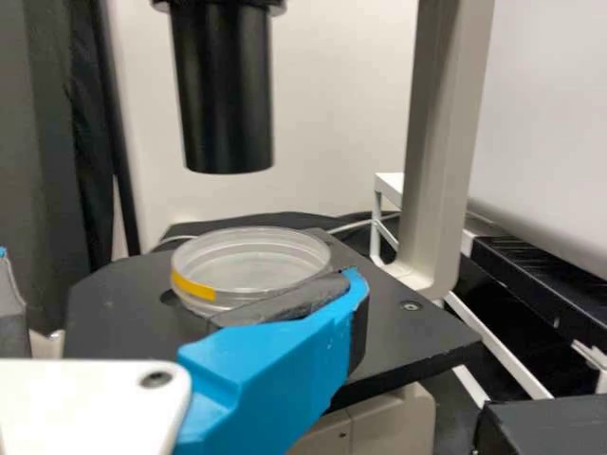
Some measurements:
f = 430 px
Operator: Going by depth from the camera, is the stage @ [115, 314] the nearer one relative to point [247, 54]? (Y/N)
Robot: N.
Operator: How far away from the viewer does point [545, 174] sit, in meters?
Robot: About 0.306 m.
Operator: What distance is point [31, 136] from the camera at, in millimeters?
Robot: I'd say 696 mm.
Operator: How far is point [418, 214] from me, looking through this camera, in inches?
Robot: Its depth is about 11.1 in.
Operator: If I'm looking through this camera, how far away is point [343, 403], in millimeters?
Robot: Maybe 172 mm.
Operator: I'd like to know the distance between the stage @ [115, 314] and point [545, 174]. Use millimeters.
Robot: 295 mm
